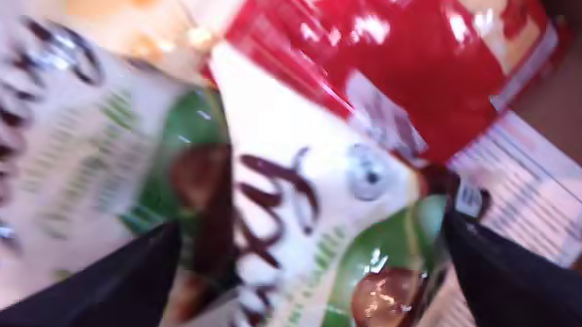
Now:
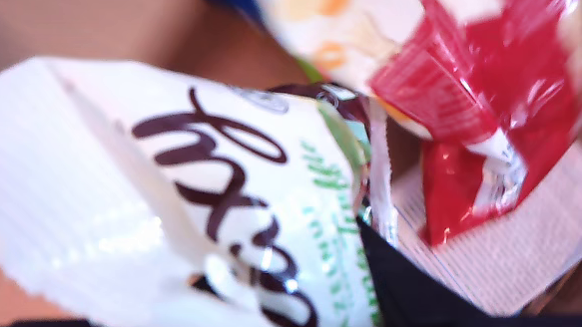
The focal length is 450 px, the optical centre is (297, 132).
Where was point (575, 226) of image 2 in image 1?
[569, 236]
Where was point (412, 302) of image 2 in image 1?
on the gripper
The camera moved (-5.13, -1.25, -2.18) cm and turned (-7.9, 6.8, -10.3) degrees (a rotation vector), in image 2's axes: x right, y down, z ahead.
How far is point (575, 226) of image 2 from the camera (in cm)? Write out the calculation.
In image 1: (569, 236)
Lens distortion: small
Without the rotation = (569, 236) rotated by (7.9, -6.8, 10.3) degrees = (479, 207)
Parallax in x = 479 - 575 = -96 px
Pixels from centre = 479 - 297 = 182 px
Depth = (focal length · move right - pixels from centre · move ahead) / parallax = (450 · (-5.13) - 182 · (-2.18)) / (-96) = (-2308.5 - (-396.76)) / (-96) = -1911.74 / (-96) = 19.9 cm
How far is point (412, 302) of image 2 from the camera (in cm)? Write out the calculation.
In image 1: it moves with the camera, so can't triangulate
Estimated depth ≈ 8.3 cm
